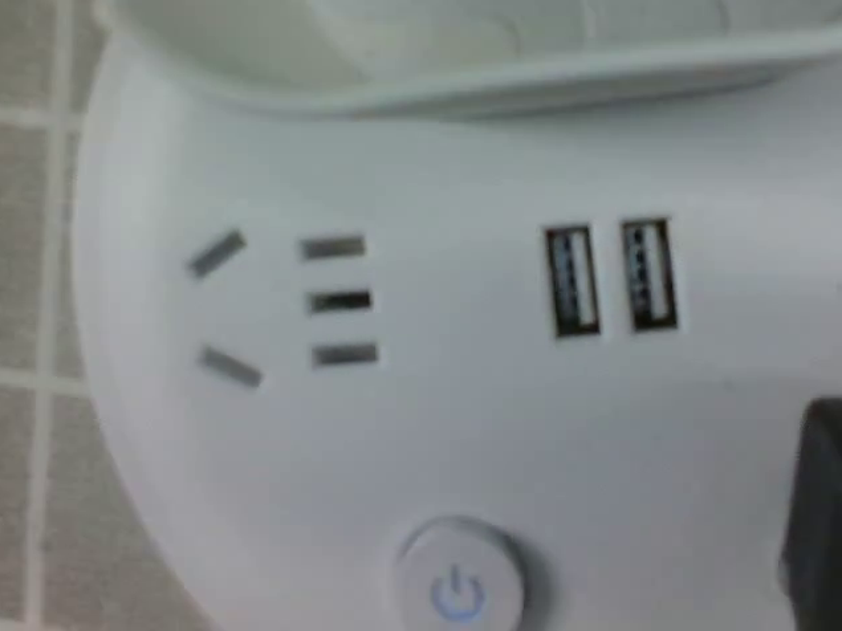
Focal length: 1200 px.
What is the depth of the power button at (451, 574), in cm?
13.3
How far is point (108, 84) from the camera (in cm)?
14.3
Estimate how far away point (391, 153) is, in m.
0.14
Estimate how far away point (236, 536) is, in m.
0.14
